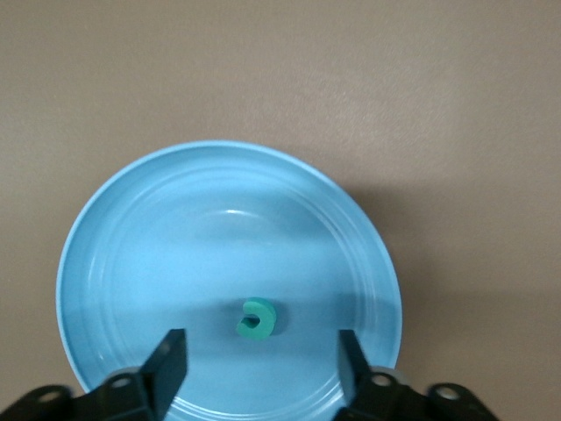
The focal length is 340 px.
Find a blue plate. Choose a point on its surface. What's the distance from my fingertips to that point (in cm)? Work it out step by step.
Where the fingertips would meet: pixel (261, 342), depth ≈ 16.4 cm
Blue plate: pixel (131, 202), depth ≈ 20.0 cm
Ahead = object depth - fingertip depth = 20.0 - 16.4 = 3.6 cm
Right of the fingertips ≈ -7.9 cm
Down from the fingertips ≈ -6.9 cm
Total distance = √(ahead² + right² + down²) = √(3.6² + (-7.9)² + (-6.9)²) = 11.1 cm
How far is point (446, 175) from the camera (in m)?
0.192
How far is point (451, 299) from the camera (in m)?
0.201
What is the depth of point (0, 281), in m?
0.232
